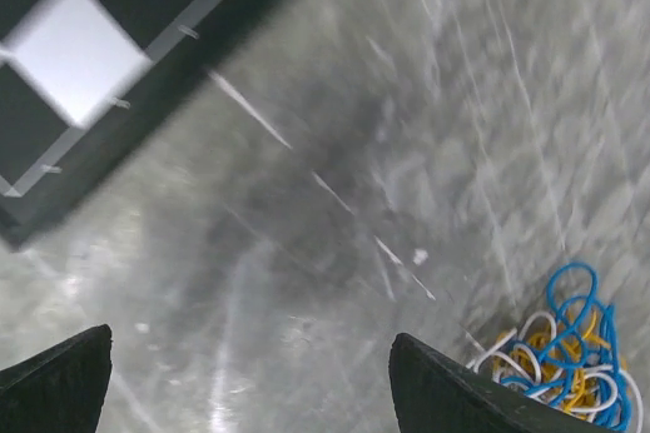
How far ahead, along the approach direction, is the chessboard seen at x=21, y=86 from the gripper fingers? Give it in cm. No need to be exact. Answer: Approximately 8 centimetres.
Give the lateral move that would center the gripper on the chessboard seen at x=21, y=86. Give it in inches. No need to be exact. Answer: 3 inches left.
